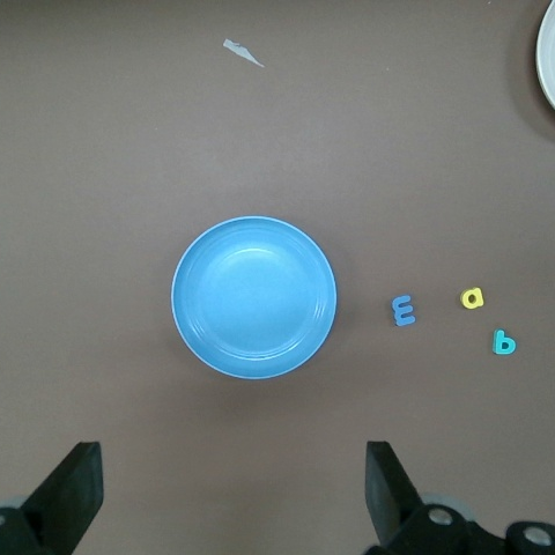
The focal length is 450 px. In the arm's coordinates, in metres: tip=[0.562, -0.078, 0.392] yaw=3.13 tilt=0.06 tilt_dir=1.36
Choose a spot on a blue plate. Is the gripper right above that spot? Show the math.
Blue plate: pixel (253, 282)
Where the gripper would land: (259, 286)
Gap right in the image ≈ -0.007 m
Gap up in the image ≈ 0.005 m
Image right, in the arm's axes = (cos(yaw), sin(yaw)) = (cos(3.13), sin(3.13)) = (-1.000, 0.012)
Image up, in the arm's axes = (-sin(yaw), cos(yaw)) = (-0.012, -1.000)
Move = gap right × image right + gap up × image up = -0.007 × (-1.000, 0.012) + 0.005 × (-0.012, -1.000) = (0.007, -0.005) m
Goal = tip + move = (0.562, -0.078) + (0.007, -0.005) = (0.569, -0.083) m
Distance to move = √(0.007² + (-0.005)²) = 0.009 m
Lined up (within 0.02 m)? 0.009 < 0.02, so yes
